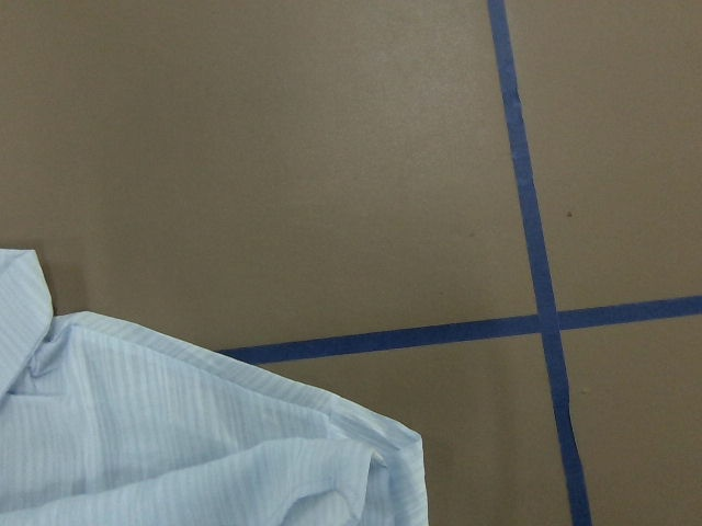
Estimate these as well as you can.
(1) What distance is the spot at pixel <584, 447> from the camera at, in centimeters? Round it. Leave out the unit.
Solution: 26
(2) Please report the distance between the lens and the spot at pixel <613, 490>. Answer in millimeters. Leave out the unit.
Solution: 256
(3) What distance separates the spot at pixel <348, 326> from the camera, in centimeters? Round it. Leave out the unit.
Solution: 27
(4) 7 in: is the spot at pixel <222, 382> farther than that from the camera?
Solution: yes
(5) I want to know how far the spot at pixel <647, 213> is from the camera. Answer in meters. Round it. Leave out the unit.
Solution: 0.28
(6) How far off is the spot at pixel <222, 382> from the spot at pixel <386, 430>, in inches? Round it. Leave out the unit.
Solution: 4
